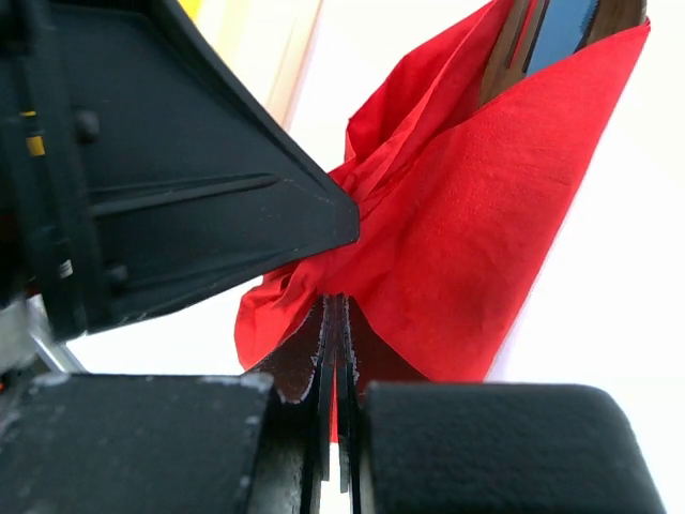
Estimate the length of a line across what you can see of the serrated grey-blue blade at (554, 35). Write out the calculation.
Physical size ~ 1.4 cm
Edges: (539, 30), (578, 43)
Size in the image = sqrt((578 - 539)**2 + (43 - 30)**2) = 41 px
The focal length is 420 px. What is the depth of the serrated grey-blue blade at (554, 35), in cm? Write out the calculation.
Distance from the camera = focal length * physical size / size in the image = 420 * 1.4 / 41 = 14.3 cm
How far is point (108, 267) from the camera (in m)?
0.082
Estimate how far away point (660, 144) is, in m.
0.139
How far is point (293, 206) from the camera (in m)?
0.117
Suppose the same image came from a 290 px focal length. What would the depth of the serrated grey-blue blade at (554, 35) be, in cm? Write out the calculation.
Distance from the camera = focal length * physical size / size in the image = 290 * 1.4 / 41 = 9.9 cm
